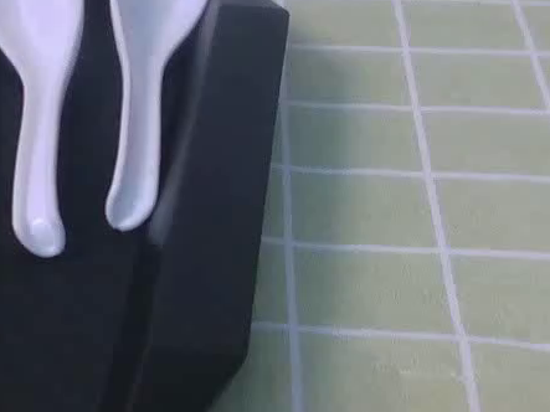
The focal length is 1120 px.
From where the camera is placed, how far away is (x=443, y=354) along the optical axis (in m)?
0.327

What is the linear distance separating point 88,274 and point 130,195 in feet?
0.106

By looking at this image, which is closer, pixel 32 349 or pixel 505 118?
pixel 32 349

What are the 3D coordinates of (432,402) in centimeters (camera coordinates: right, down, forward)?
(4.3, 5.4, 31.3)

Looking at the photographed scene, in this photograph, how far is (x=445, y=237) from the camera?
0.366 m

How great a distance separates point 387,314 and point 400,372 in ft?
0.076

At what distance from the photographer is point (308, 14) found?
46.9cm

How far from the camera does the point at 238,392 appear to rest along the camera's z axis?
31.0cm

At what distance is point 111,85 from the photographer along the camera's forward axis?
1.368ft

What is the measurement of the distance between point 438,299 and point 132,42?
15.5 cm

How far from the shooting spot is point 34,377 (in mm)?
305

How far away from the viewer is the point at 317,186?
0.383 meters

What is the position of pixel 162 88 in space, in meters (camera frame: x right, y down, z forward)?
(-0.040, -0.042, 0.404)

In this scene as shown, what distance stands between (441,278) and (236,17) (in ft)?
0.407

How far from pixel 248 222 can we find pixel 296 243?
0.041 metres

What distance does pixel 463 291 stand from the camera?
34.8 centimetres

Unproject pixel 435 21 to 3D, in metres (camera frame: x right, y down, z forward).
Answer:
(0.064, -0.074, 0.469)

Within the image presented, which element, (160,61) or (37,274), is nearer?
(37,274)

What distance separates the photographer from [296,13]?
0.468m

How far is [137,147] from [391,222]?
0.285 feet
